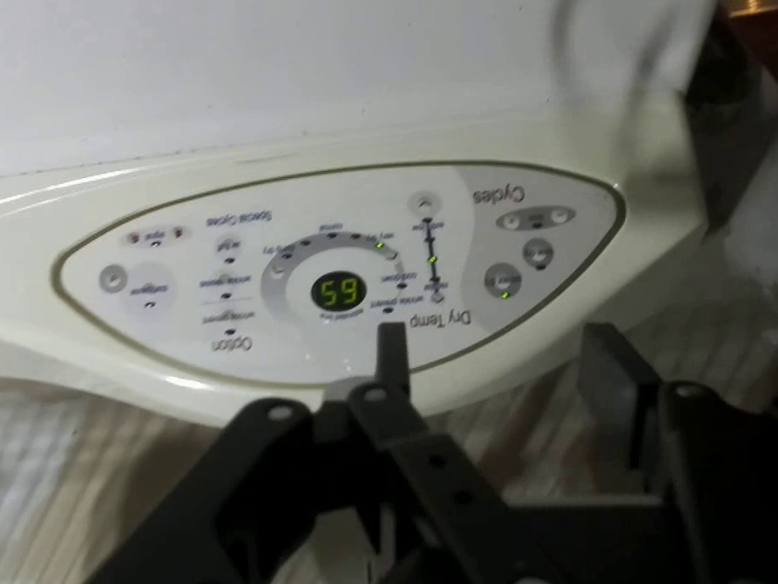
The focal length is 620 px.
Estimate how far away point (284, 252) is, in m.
0.387
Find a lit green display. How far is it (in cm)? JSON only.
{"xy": [338, 291], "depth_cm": 38.3}
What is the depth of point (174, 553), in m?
0.084
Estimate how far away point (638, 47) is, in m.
0.365
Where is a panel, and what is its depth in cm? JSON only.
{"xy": [316, 355], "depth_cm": 38.1}
